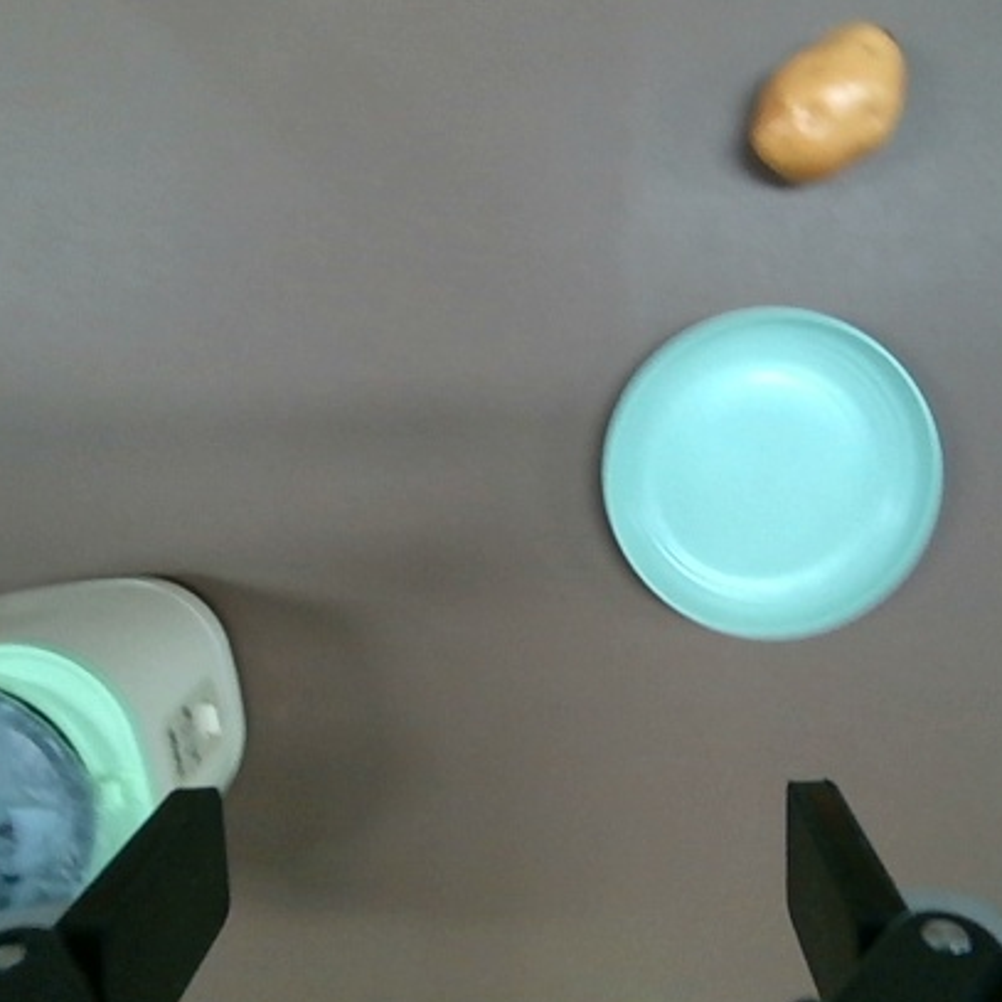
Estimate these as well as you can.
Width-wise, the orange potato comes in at nine centimetres.
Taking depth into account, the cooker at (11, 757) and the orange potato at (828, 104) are fifty-two centimetres apart.
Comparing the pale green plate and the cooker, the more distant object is the pale green plate.
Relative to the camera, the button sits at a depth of fifty-four centimetres.
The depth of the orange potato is fifty centimetres.
